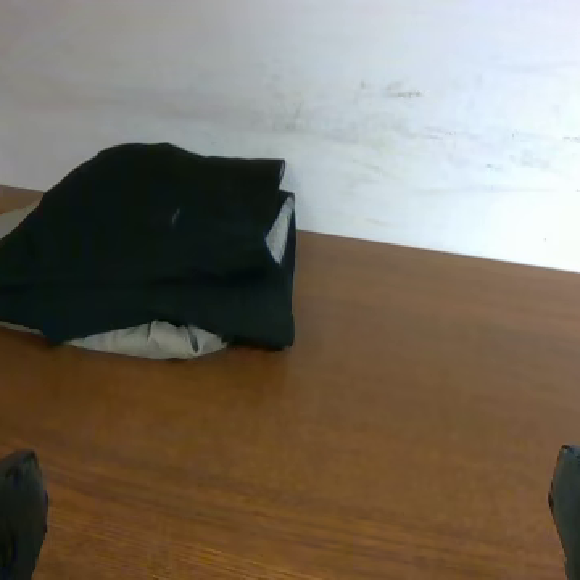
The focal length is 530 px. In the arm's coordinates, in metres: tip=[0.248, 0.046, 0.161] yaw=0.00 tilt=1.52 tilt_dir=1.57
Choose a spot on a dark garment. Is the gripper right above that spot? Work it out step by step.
Dark garment: at (134, 250)
Where the gripper would land: below the image
Error right in the image ~ -0.136 m
Error up in the image ~ 0.345 m
Image right, in the arm's axes = (cos(yaw), sin(yaw)) = (cos(0.00), sin(0.00)) = (1.000, 0.000)
Image up, in the arm's axes = (-sin(yaw), cos(yaw)) = (0.000, 1.000)
Move = error right * image right + error up * image up = -0.136 * (1.000, 0.000) + 0.345 * (0.000, 1.000) = (-0.136, 0.345) m
Goal = tip + move = (0.248, 0.046) + (-0.136, 0.345) = (0.112, 0.391) m
Length of the move = sqrt((-0.136)**2 + 0.345**2) = 0.371 m
Lined up (within 0.02 m)? 0.371 >= 0.02, so no
